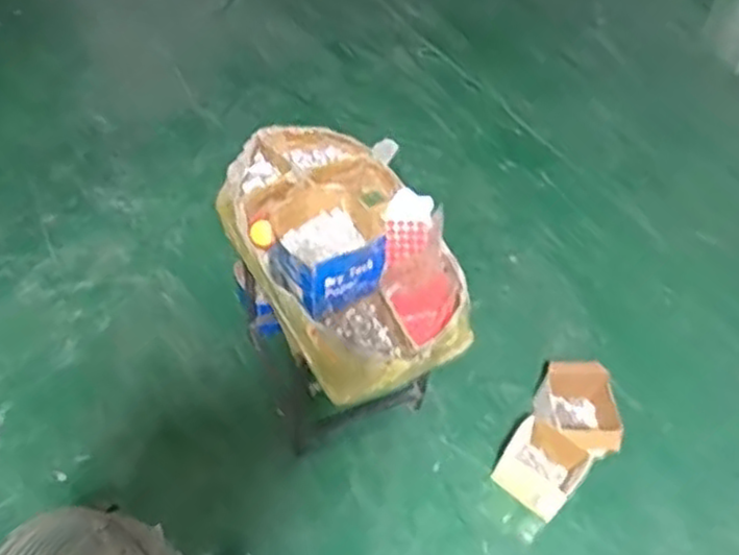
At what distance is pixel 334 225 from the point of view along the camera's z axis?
1157 mm

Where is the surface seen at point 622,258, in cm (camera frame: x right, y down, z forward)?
(58.7, -4.5, 180.3)

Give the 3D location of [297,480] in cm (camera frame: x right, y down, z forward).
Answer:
(-13.6, 38.4, 144.9)

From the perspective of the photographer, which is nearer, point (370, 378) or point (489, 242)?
point (370, 378)

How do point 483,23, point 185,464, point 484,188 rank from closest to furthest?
point 185,464 → point 484,188 → point 483,23

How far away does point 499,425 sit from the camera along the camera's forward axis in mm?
1561

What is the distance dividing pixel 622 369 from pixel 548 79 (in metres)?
0.895

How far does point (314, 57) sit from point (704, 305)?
4.147 ft

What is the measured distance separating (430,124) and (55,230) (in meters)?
1.008

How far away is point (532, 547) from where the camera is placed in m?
1.427

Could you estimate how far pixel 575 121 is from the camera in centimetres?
206.9

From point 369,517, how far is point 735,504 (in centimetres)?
72.4

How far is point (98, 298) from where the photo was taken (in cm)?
168.7

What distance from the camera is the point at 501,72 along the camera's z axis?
2213mm

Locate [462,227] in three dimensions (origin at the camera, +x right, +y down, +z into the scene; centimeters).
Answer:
(22.3, -11.9, 185.9)

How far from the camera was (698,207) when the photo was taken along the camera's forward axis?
74.42 inches

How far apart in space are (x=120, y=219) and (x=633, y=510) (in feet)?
4.247

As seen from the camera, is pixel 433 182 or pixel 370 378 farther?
pixel 433 182

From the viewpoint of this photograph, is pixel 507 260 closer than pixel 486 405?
No

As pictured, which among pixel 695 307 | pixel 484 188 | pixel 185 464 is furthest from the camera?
pixel 484 188

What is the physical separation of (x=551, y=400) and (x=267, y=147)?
755mm

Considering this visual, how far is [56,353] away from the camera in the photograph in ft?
5.072

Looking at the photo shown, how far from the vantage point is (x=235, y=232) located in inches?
49.46
